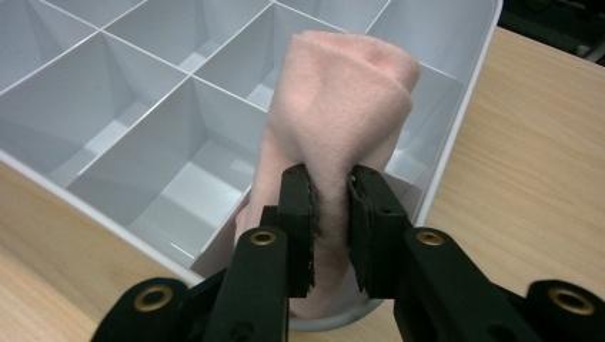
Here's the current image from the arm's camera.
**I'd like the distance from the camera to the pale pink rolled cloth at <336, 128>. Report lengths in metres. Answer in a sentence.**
The pale pink rolled cloth at <336, 128> lies at roughly 0.084 metres from the camera.

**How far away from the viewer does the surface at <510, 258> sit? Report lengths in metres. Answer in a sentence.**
Looking through the camera, the surface at <510, 258> is about 0.181 metres away.

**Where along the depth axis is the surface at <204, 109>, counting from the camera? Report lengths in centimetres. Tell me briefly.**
The surface at <204, 109> sits 17.6 centimetres from the camera.

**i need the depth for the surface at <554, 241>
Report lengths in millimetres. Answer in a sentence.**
The z-distance from the camera to the surface at <554, 241> is 189 millimetres.

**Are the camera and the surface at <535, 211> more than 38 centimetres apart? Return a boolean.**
False

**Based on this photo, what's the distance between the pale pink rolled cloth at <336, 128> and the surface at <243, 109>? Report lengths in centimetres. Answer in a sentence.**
The distance separating the pale pink rolled cloth at <336, 128> and the surface at <243, 109> is roughly 8.4 centimetres.

